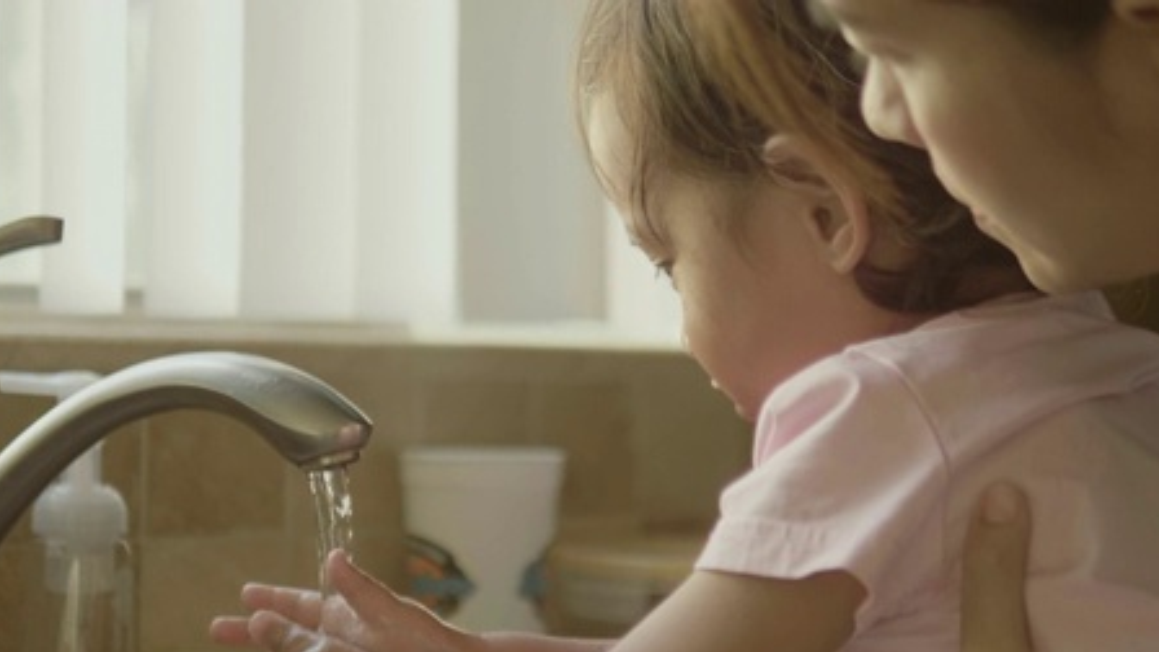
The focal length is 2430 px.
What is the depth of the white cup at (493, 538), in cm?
187.7
